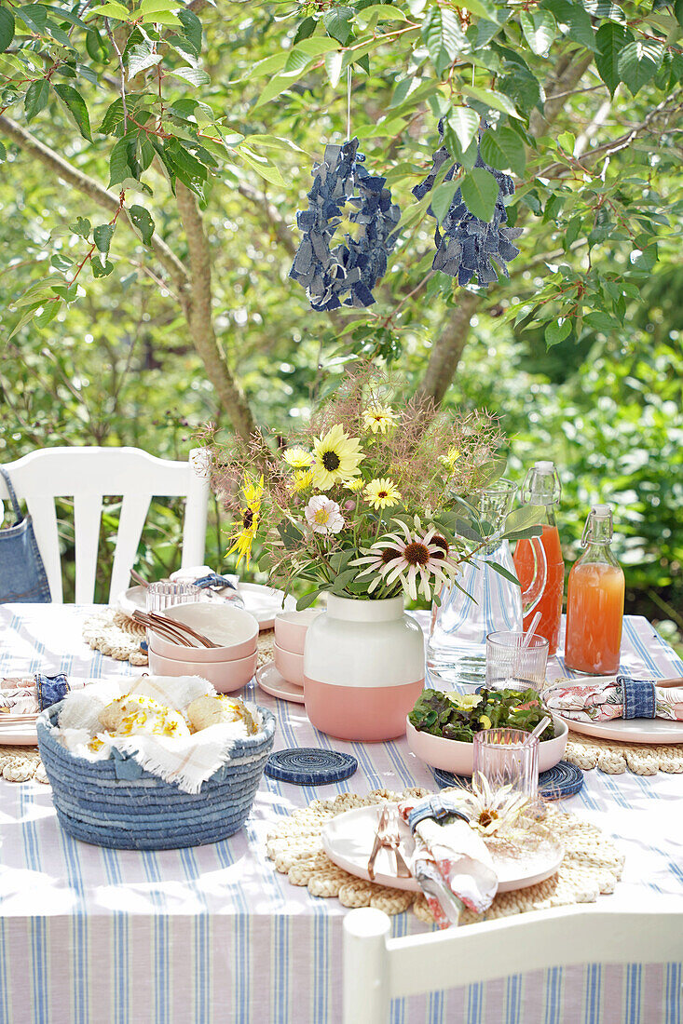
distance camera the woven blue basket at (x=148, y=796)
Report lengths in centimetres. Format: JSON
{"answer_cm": 162.7}
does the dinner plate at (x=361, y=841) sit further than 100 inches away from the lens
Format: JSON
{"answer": false}
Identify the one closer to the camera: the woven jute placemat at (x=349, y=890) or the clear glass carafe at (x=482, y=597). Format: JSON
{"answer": "woven jute placemat"}
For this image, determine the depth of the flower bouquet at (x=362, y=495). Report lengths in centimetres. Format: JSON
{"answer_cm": 192.0}
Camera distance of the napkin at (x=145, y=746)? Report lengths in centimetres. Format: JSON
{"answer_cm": 162.9}
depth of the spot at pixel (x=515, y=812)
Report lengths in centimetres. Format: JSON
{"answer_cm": 165.3}
